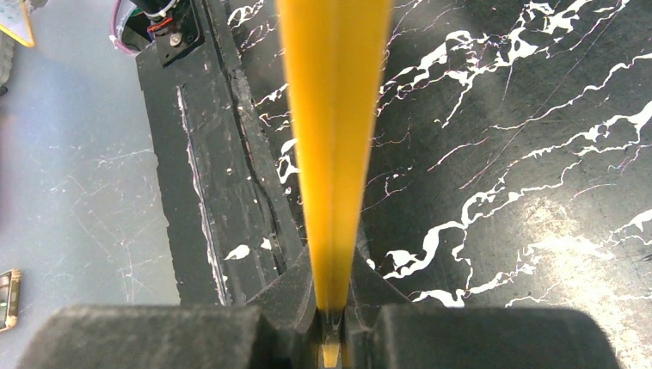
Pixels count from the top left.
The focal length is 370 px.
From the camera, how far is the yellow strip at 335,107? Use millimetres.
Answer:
51
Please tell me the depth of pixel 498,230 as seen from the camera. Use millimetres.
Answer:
273
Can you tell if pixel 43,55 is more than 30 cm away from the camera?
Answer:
yes
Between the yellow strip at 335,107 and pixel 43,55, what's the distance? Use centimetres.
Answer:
80.4
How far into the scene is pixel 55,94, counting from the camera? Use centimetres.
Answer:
60.4
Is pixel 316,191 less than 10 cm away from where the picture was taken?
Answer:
yes
